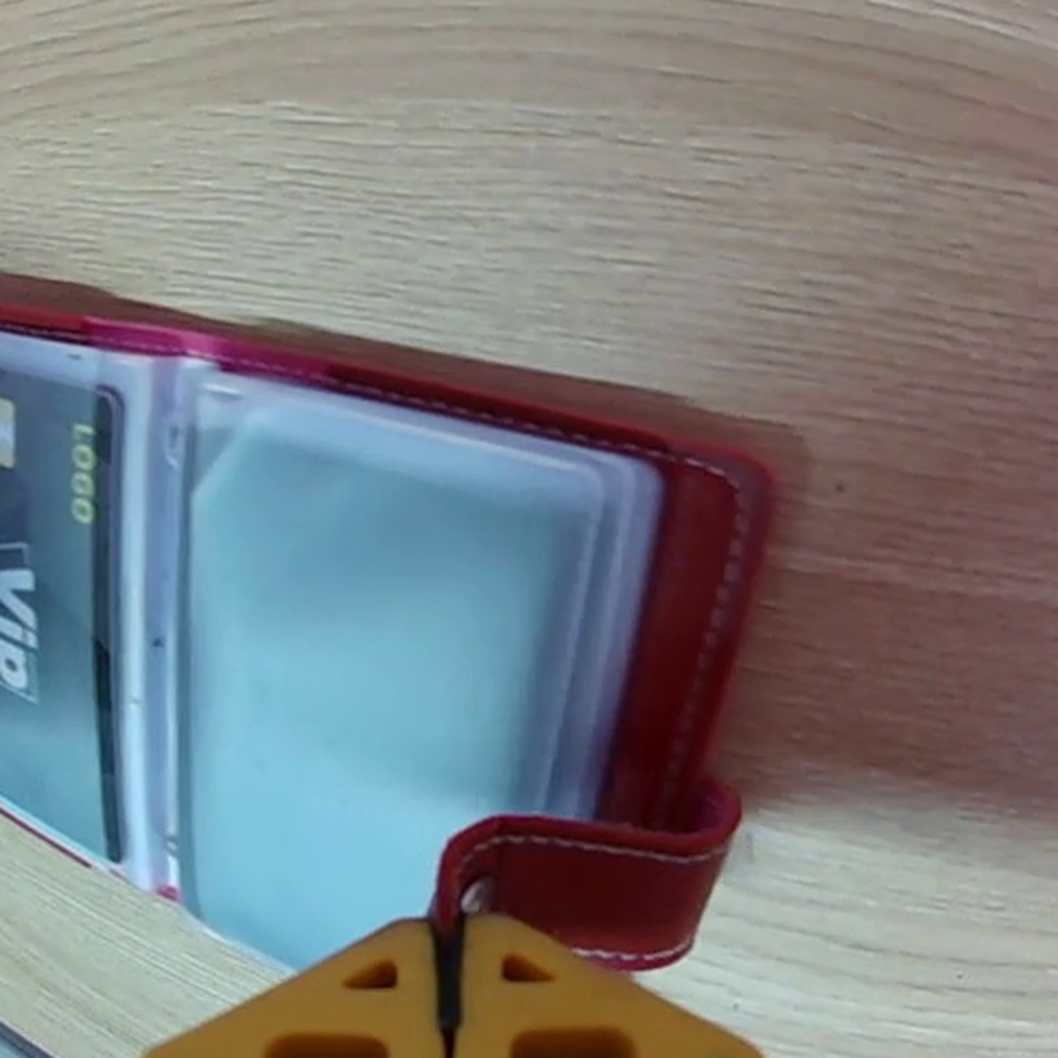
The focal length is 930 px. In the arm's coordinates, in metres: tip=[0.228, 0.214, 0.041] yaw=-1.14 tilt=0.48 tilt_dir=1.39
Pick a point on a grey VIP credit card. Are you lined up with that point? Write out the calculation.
Grey VIP credit card: pixel (12, 453)
Where the gripper would land: (493, 913)
Offset right in the picture: about -0.088 m
Offset up in the picture: about 0.046 m
Picture right, in the arm's axes = (cos(yaw), sin(yaw)) = (cos(-1.14), sin(-1.14)) = (0.418, -0.909)
Picture up, in the arm's axes = (-sin(yaw), cos(yaw)) = (0.909, 0.418)
Move = offset right * picture right + offset up * picture up = -0.088 * (0.418, -0.909) + 0.046 * (0.909, 0.418) = (0.005, 0.099) m
Target = tip + move = (0.228, 0.214) + (0.005, 0.099) = (0.233, 0.313) m
Distance to move = sqrt(0.005^2 + 0.099^2) = 0.099 m
Lined up (within 0.02 m)? 0.099 >= 0.02, so no
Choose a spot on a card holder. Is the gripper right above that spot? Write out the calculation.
Card holder: pixel (265, 619)
Where the gripper would land: (493, 913)
Offset right in the picture: about -0.039 m
Offset up in the picture: about 0.026 m
Picture right, in the arm's axes = (cos(yaw), sin(yaw)) = (cos(-1.14), sin(-1.14)) = (0.418, -0.909)
Picture up, in the arm's axes = (-sin(yaw), cos(yaw)) = (0.909, 0.418)
Move = offset right * picture right + offset up * picture up = -0.039 * (0.418, -0.909) + 0.026 * (0.909, 0.418) = (0.007, 0.046) m
Target = tip + move = (0.228, 0.214) + (0.007, 0.046) = (0.235, 0.260) m
Distance to move = sqrt(0.007^2 + 0.046^2) = 0.047 m
Lined up (within 0.02 m)? 0.047 >= 0.02, so no
